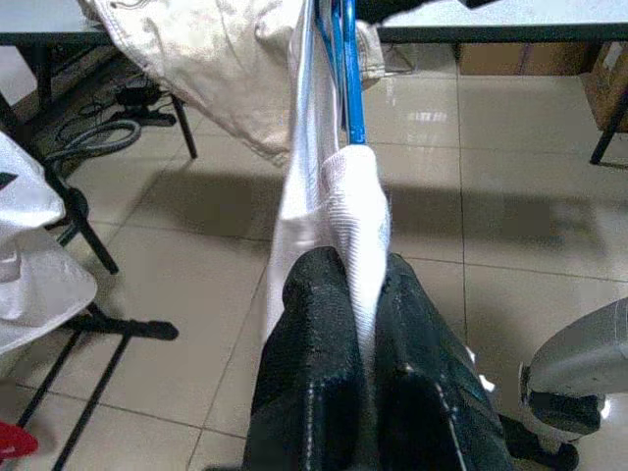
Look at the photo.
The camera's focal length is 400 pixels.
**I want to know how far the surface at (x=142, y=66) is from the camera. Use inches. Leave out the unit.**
22.2

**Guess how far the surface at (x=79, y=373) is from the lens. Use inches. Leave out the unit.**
39.2

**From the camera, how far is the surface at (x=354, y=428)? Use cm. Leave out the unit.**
6.2

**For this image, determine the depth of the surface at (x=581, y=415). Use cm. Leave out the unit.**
54.0

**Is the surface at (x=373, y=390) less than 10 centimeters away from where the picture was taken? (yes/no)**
Yes.

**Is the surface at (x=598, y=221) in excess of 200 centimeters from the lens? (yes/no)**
No.

